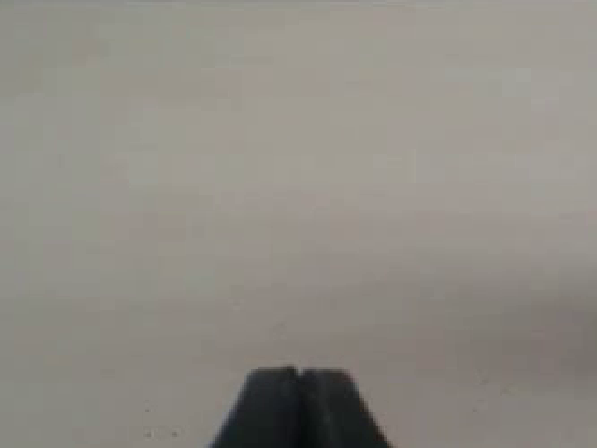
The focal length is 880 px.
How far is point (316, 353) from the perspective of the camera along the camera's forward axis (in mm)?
368

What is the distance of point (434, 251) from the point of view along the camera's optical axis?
16.56 inches

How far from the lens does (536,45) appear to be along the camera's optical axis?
23.41 inches

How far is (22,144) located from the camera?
19.87 inches

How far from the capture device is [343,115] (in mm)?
524

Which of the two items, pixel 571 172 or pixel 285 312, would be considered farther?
pixel 571 172

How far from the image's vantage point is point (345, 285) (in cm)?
40.2

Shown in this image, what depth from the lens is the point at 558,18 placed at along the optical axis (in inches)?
24.75

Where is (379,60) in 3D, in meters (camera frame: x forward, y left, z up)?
(0.581, -0.053, 0.109)

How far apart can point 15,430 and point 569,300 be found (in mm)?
238

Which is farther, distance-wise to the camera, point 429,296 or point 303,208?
point 303,208

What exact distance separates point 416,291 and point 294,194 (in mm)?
94

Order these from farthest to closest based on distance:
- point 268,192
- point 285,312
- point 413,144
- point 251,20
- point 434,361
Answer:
point 251,20, point 413,144, point 268,192, point 285,312, point 434,361

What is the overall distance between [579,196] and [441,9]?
243mm

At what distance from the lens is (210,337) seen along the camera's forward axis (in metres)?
0.377

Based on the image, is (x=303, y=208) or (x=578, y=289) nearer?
(x=578, y=289)

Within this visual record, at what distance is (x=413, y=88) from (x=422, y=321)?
0.688 ft

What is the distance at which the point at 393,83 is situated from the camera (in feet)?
1.824

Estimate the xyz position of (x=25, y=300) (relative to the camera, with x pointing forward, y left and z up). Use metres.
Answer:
(0.399, 0.122, -0.034)

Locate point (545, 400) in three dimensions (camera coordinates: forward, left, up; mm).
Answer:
(347, -96, -69)

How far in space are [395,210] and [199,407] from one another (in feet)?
0.508

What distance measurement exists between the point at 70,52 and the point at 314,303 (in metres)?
0.303

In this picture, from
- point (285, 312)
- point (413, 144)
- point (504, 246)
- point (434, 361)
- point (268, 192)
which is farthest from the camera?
point (413, 144)
